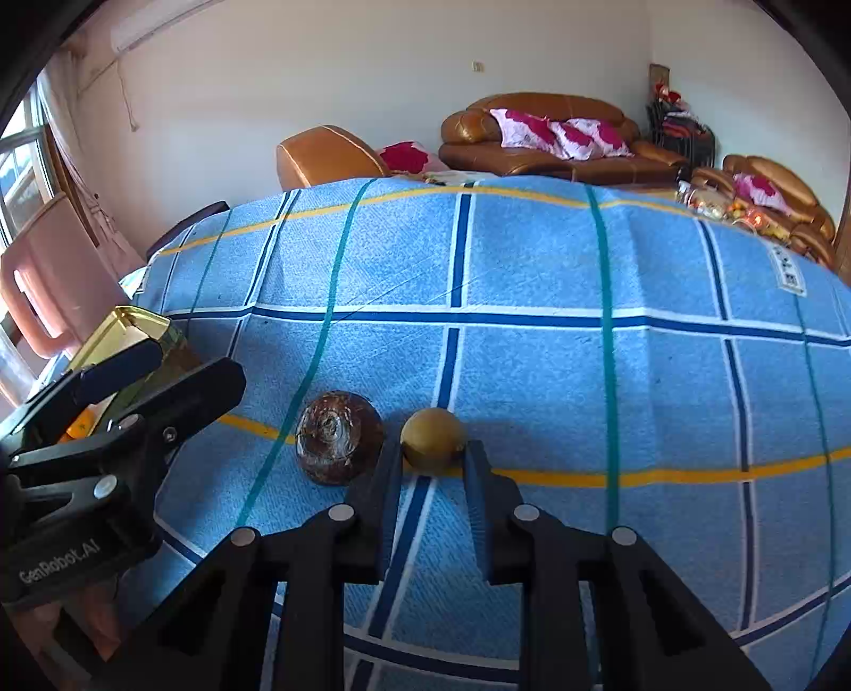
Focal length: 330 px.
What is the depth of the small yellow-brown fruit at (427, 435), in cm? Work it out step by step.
True span ≈ 2.3 cm
Edges: (411, 416), (451, 462)
Span in pixels = √((451 - 411)² + (462 - 416)²) = 61 px
Distance from the camera = focal length · true span / span in pixels = 330 · 2.3 / 61 = 12.4 cm
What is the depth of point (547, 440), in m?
0.128
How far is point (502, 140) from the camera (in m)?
1.777
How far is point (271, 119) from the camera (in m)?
1.534
